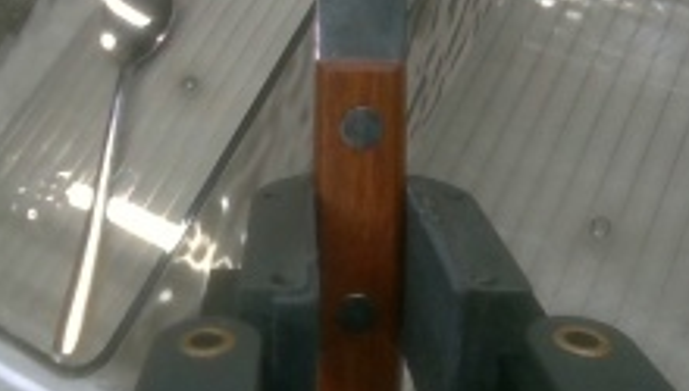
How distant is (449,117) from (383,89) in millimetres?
198

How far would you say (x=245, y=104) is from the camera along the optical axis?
29.3 centimetres

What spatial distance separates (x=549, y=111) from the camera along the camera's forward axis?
276mm

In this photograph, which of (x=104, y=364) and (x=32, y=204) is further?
(x=32, y=204)

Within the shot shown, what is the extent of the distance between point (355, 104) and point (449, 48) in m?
0.188

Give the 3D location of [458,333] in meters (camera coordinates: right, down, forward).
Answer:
(0.012, 0.015, 0.074)

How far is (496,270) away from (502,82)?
8.68 inches

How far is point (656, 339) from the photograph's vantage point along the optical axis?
231mm

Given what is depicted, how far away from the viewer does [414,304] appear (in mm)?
87

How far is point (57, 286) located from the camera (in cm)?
26.4

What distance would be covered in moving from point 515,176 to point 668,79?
0.246ft

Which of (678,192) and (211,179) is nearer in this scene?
(211,179)

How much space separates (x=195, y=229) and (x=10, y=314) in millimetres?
123

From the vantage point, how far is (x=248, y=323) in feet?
0.233

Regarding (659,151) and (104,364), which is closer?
(104,364)

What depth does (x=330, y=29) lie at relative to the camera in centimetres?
8.7

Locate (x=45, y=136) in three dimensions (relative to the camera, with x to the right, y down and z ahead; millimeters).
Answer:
(-136, -27, 299)

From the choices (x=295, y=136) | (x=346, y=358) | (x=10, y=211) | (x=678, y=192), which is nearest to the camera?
(x=346, y=358)

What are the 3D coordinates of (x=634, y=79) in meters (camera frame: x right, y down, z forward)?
(0.115, -0.046, 0.279)

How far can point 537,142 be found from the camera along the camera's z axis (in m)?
0.270

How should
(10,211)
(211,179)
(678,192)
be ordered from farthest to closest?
(10,211) > (678,192) > (211,179)

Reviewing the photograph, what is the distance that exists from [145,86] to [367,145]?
24.2 cm

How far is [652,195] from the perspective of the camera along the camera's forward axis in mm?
255
